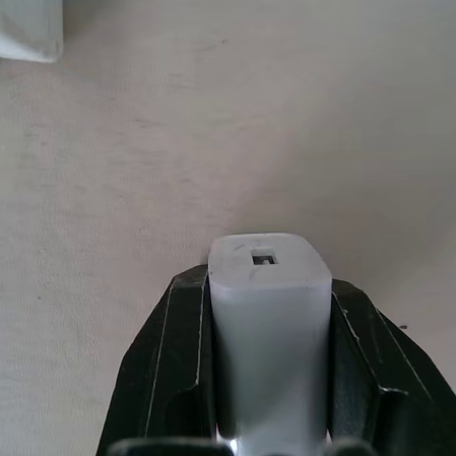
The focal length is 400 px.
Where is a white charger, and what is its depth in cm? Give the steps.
Location: (269, 269)
Endpoints: (218, 354), (327, 354)
Size in pixels = 327 - 218 = 109 px
Physical size ≈ 2.1 cm
Distance = focal length * physical size / size in pixels = 400 * 2.1 / 109 = 7.7 cm
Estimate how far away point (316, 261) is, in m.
0.081
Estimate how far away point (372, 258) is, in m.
0.111
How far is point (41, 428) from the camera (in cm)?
11.9
